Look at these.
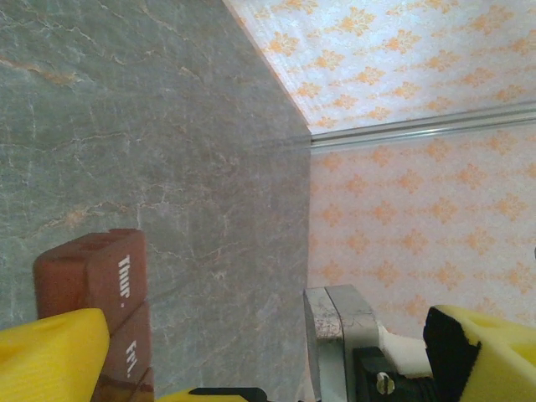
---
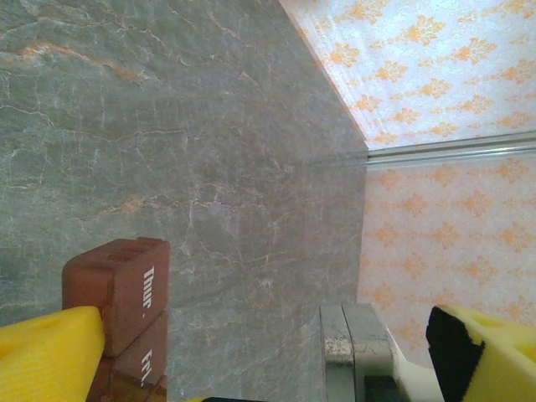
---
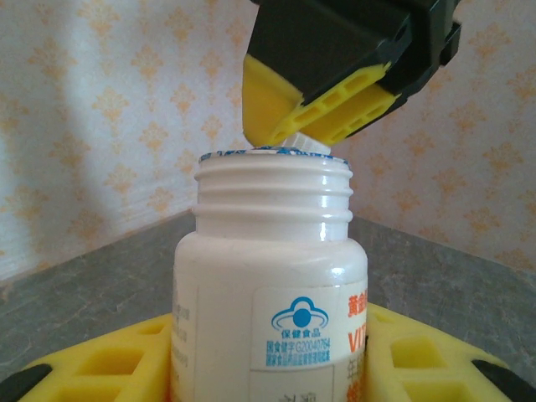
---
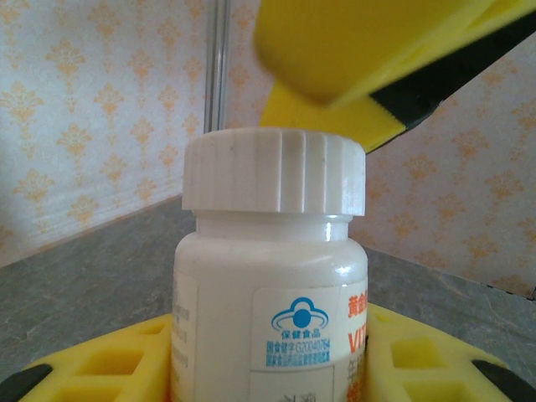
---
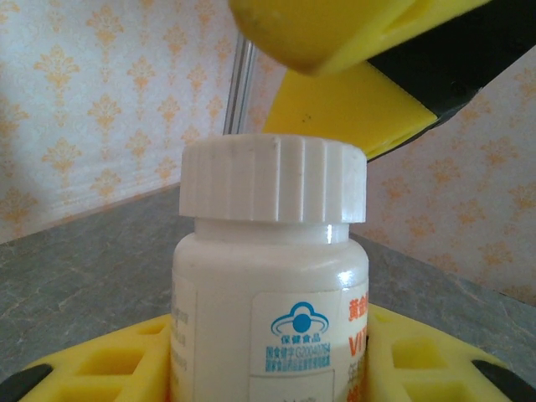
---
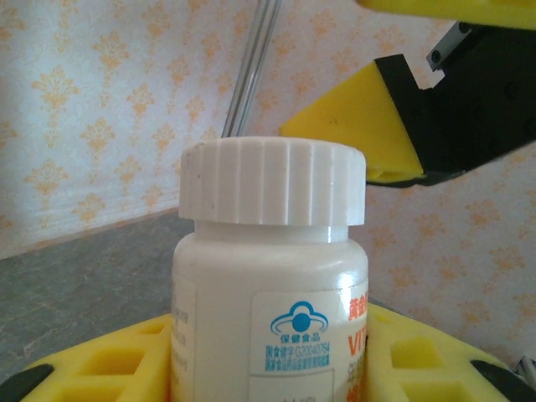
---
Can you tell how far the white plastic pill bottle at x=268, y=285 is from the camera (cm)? 5.4
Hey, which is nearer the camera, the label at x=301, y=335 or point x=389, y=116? label at x=301, y=335
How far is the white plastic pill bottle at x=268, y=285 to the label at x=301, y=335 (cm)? 1.0
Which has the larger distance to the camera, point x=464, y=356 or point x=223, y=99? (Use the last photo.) point x=223, y=99
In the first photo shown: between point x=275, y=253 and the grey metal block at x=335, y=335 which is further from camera point x=275, y=253
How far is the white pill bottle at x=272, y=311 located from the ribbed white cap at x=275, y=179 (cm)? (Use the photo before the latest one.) 2.2
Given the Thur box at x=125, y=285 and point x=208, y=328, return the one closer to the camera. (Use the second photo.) Thur box at x=125, y=285
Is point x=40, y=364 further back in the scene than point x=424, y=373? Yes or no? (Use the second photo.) No
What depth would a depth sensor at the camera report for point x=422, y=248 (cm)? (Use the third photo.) 58.4
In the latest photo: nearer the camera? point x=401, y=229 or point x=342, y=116 point x=342, y=116
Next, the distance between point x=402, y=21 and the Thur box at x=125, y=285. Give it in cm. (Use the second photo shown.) 54.0
